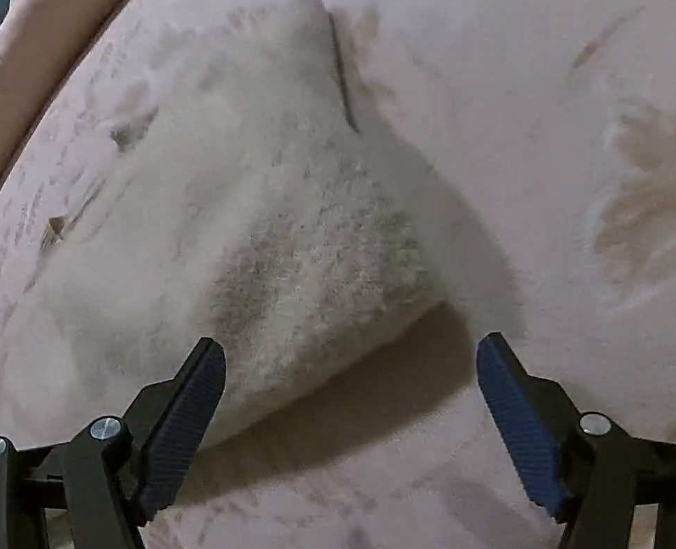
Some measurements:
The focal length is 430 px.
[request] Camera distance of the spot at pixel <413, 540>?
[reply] 5.7 inches
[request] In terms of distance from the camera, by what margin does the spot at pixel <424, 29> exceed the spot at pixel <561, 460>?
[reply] 4.7 inches
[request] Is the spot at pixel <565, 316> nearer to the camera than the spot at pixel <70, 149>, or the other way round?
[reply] the spot at pixel <565, 316>
